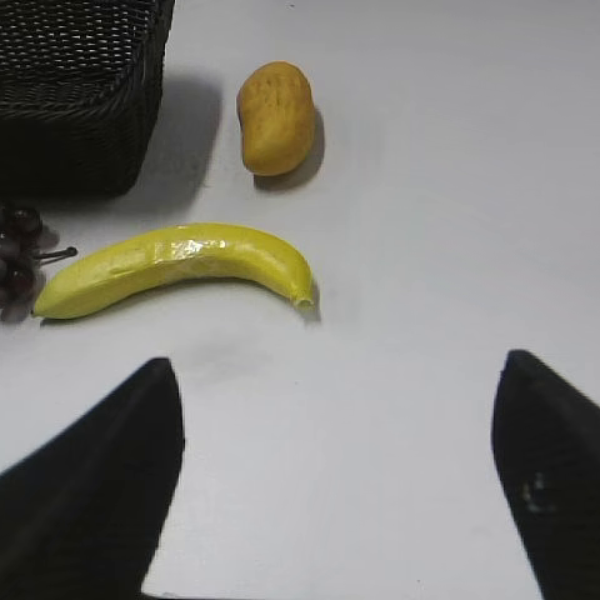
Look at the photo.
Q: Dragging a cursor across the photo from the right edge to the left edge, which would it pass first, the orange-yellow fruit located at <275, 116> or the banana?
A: the orange-yellow fruit
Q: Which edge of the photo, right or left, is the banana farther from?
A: right
